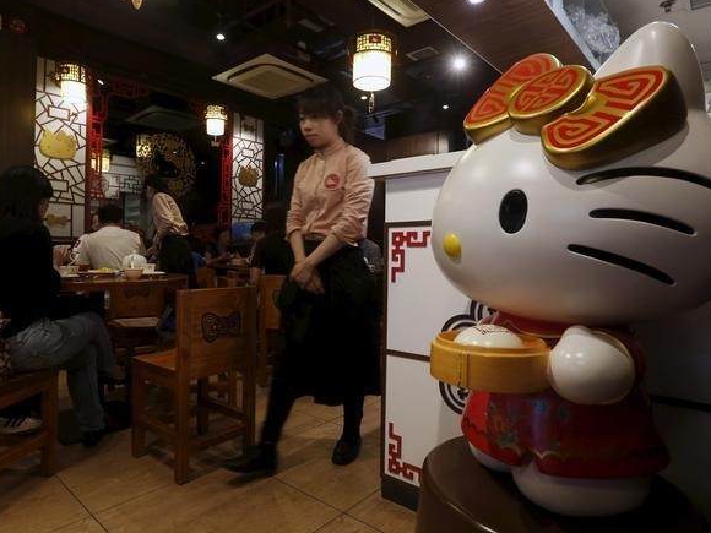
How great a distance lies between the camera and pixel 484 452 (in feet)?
2.80

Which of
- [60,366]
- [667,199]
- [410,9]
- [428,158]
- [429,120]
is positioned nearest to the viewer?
[667,199]

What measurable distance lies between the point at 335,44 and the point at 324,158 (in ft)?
14.6

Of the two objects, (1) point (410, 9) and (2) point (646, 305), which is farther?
(1) point (410, 9)

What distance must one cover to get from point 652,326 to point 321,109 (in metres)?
1.28

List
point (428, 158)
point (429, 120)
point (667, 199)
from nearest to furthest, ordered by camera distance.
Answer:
point (667, 199) → point (428, 158) → point (429, 120)

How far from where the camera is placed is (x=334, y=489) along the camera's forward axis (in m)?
1.72

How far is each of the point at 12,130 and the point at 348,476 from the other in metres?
4.42

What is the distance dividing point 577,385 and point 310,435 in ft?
5.99

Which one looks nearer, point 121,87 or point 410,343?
point 410,343

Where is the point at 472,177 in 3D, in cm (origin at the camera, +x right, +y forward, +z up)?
(19, 77, 15)

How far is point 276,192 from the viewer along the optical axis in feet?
24.9

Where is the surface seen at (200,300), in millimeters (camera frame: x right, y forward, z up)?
(-597, 1747, -131)

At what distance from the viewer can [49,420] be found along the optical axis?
175 cm

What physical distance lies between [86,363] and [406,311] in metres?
1.52

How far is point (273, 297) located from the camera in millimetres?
2991

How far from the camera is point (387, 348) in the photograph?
1571 millimetres

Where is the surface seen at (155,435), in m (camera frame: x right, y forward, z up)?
(-0.97, 2.19, -0.81)

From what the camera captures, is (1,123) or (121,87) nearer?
(1,123)

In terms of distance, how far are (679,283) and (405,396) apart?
99cm

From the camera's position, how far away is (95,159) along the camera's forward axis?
4.94m

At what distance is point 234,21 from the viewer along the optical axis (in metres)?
4.95

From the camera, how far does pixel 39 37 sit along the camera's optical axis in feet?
14.3
